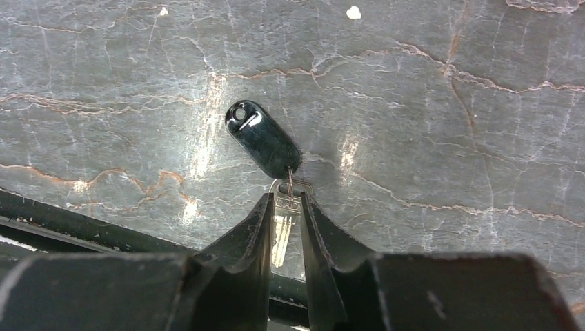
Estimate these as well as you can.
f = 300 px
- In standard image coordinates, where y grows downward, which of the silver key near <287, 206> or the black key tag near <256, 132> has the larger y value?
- The silver key
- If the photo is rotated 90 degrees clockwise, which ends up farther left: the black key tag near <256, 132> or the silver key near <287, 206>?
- The silver key
